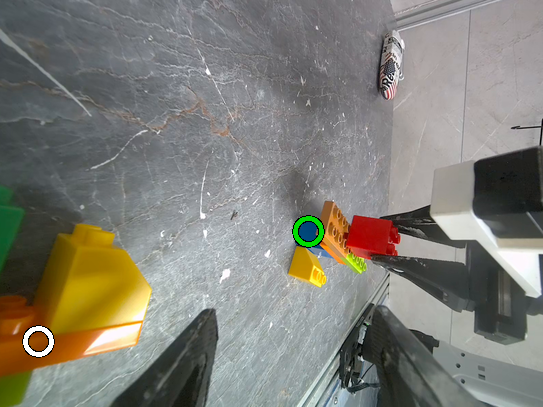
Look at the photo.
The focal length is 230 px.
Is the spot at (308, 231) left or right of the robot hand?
right

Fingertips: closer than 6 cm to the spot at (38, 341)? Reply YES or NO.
NO.

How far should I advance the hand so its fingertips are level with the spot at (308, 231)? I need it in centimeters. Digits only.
15.4

